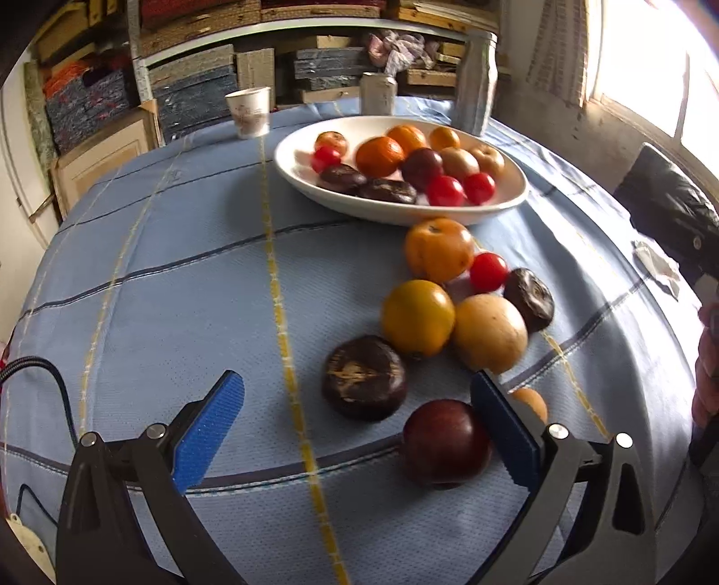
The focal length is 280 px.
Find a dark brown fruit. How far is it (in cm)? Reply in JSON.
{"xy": [365, 378], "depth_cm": 11.6}
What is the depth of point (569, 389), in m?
0.121
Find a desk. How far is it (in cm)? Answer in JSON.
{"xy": [157, 293], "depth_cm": 17.0}
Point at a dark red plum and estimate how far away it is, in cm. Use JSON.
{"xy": [444, 443], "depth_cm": 8.5}
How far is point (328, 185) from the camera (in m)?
0.211
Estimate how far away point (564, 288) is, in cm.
17.5
